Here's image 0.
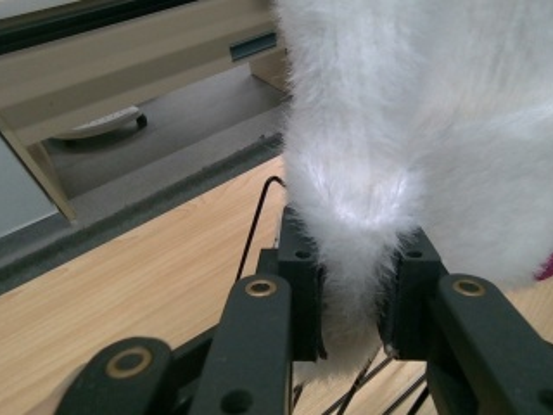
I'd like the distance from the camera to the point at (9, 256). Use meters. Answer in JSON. {"estimate_m": 1.34}
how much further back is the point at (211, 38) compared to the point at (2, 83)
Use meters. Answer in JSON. {"estimate_m": 0.27}
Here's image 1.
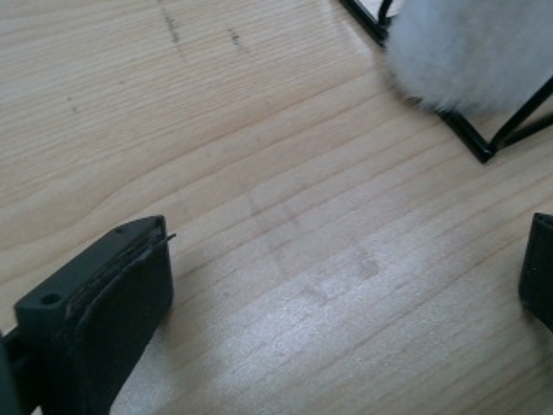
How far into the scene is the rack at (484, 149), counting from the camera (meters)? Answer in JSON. {"estimate_m": 0.11}
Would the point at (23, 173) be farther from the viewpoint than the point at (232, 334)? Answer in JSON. {"estimate": true}
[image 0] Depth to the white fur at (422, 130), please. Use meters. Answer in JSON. {"estimate_m": 0.09}
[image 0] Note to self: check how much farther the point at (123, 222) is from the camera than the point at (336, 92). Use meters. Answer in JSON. {"estimate_m": 1.33}
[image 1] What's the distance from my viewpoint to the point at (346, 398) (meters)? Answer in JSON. {"estimate_m": 0.09}
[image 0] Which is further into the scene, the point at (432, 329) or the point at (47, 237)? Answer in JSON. {"estimate": "point at (47, 237)"}
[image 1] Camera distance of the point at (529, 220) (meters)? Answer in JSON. {"estimate_m": 0.10}
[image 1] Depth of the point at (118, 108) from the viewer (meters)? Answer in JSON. {"estimate_m": 0.14}
